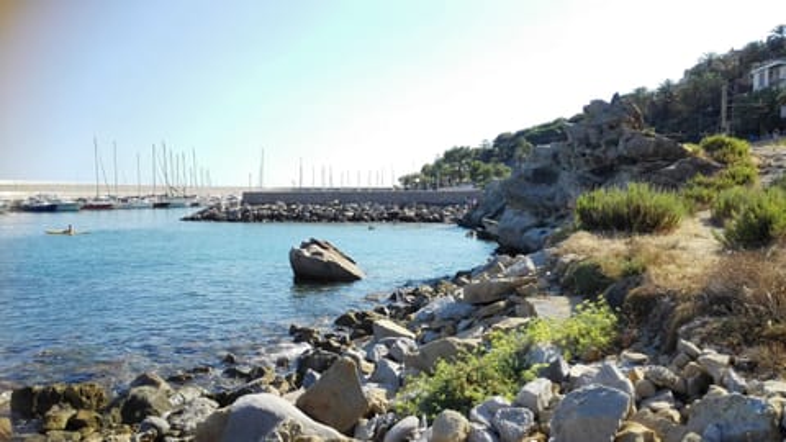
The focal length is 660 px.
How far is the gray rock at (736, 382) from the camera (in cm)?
572.3
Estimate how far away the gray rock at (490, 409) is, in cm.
630.5
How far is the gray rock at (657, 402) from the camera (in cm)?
598.0
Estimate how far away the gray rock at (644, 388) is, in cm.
624.2
